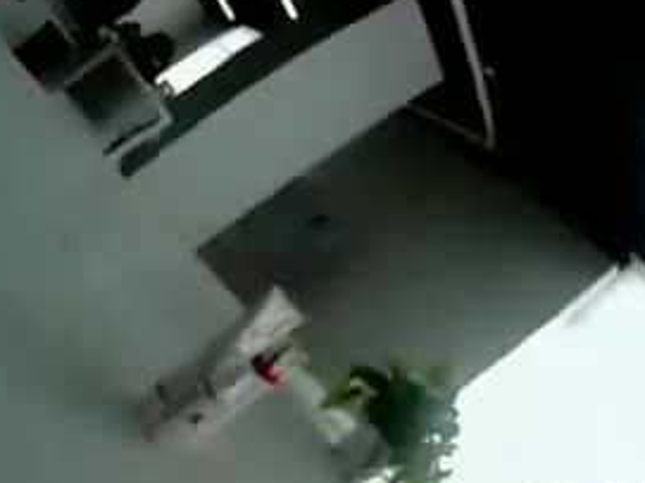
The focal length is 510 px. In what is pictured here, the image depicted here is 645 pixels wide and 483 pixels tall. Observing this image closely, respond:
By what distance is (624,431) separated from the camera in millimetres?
2177

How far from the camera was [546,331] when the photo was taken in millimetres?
2737

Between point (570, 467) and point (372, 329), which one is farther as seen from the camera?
point (372, 329)

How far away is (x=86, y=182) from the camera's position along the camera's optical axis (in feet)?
2.735

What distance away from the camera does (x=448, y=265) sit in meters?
3.240

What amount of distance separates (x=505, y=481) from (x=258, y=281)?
7.139 feet

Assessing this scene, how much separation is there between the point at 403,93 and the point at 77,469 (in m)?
3.392

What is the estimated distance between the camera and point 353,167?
4120 mm

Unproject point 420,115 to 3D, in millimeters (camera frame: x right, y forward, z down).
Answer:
(851, 4339, -1135)

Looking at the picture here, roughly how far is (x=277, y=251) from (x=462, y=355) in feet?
5.300

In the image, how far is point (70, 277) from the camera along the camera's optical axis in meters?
0.518

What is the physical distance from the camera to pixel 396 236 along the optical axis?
351.9cm

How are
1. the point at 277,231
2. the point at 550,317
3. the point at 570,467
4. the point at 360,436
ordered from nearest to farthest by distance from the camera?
the point at 360,436 < the point at 570,467 < the point at 550,317 < the point at 277,231

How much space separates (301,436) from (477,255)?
2473 millimetres

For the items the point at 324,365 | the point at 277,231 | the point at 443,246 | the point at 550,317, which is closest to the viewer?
the point at 550,317

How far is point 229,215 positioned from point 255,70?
94.6 centimetres

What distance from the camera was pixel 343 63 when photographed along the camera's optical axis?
3071 millimetres

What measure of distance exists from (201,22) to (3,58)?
5.270 metres

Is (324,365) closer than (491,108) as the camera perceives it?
Yes

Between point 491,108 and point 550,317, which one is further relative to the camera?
point 491,108

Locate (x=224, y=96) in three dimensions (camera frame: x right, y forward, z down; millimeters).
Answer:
(-578, 2931, -888)

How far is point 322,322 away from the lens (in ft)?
10.637

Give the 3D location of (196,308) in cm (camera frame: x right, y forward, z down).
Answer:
(-24.9, 96.9, 12.7)
